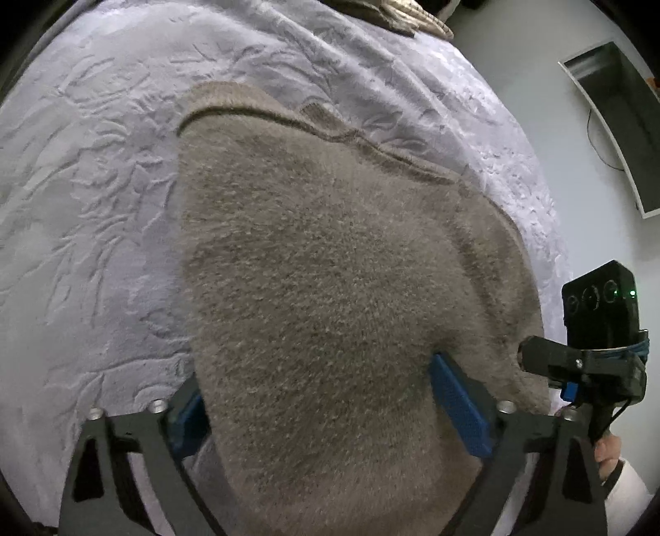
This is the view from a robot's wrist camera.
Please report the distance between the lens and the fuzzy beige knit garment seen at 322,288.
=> Depth: 9.7 centimeters.
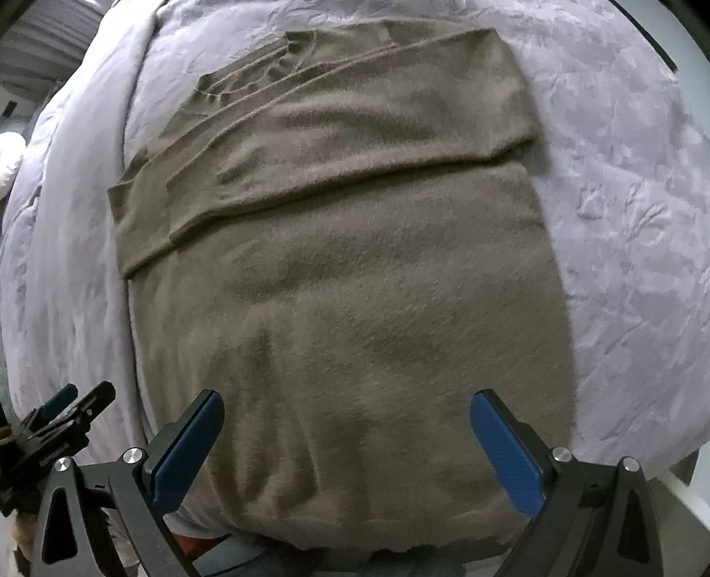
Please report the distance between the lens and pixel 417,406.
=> Depth: 17.6 centimeters.
